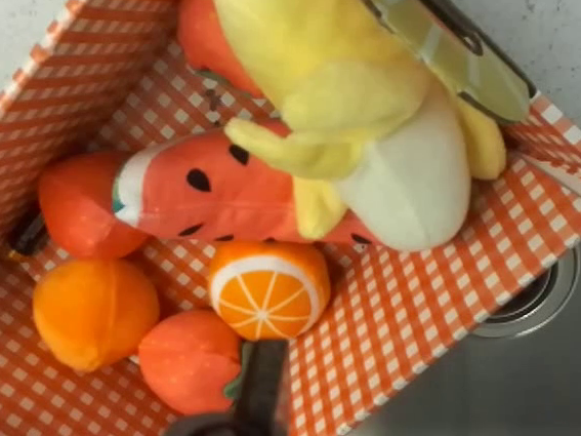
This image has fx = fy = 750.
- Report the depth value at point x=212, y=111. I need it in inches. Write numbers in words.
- fourteen inches
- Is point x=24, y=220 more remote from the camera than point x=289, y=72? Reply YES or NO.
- YES
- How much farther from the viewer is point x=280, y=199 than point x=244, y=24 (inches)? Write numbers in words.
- three inches
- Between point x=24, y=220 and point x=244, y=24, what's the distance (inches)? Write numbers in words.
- seven inches
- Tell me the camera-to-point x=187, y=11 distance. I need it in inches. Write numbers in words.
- twelve inches
